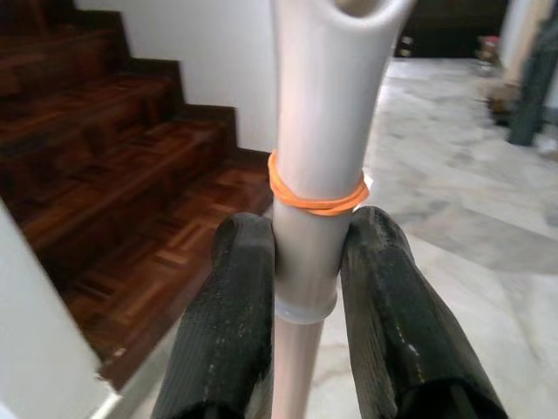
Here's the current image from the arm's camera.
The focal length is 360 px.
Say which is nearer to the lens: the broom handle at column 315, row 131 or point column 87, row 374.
The broom handle at column 315, row 131.
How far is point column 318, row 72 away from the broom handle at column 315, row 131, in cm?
1.1 cm.
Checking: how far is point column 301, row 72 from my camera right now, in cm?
6.5 cm.
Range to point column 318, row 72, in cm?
6.4 cm.
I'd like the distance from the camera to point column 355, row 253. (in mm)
84 mm.
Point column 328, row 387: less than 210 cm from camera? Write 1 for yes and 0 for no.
1
